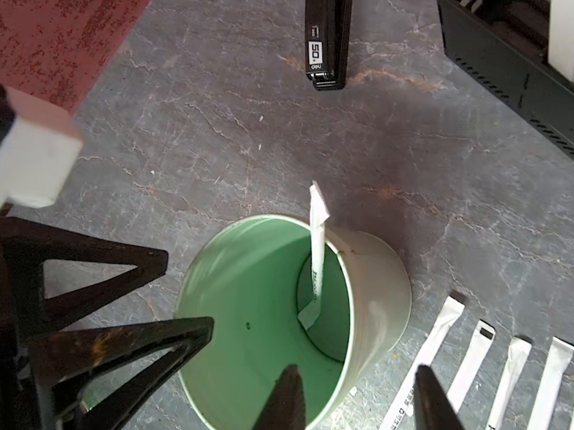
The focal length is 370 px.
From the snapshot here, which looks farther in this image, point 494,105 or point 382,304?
point 494,105

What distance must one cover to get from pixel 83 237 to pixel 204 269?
0.205ft

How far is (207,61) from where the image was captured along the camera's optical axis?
44.3 cm

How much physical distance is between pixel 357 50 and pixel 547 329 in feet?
0.935

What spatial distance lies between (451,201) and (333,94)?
0.503ft

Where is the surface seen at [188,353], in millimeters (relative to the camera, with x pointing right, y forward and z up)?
(-46, 209, -64)

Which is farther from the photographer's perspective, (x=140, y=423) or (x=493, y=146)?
(x=140, y=423)

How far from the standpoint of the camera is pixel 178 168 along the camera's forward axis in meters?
0.444

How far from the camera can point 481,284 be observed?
0.937 feet

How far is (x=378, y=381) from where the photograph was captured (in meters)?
0.319

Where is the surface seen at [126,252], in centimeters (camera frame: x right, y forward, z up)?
(-8.6, 23.5, -1.8)

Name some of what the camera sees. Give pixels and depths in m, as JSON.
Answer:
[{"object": "black stapler", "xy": [326, 7], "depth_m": 0.329}]

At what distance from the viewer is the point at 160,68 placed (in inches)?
18.68

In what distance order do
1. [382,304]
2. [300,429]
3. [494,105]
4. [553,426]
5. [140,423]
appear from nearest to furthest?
[300,429] < [382,304] < [553,426] < [494,105] < [140,423]

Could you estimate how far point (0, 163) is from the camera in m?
0.133

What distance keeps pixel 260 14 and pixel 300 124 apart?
0.137 meters

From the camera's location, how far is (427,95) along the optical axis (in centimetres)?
32.0

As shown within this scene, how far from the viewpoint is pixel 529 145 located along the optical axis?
275 mm
